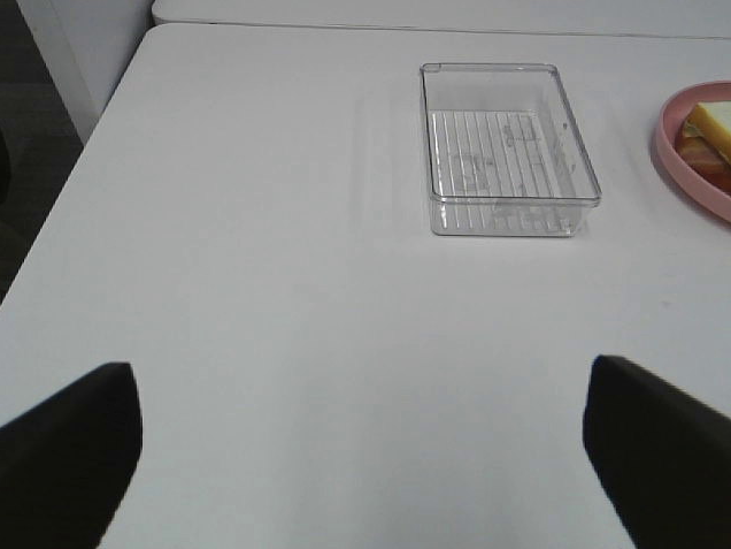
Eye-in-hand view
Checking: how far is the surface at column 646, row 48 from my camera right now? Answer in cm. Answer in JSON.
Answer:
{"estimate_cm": 66}
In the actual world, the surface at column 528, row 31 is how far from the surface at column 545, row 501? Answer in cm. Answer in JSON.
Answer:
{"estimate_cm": 55}
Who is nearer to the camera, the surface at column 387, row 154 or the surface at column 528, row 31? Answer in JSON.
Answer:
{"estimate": "surface at column 387, row 154"}
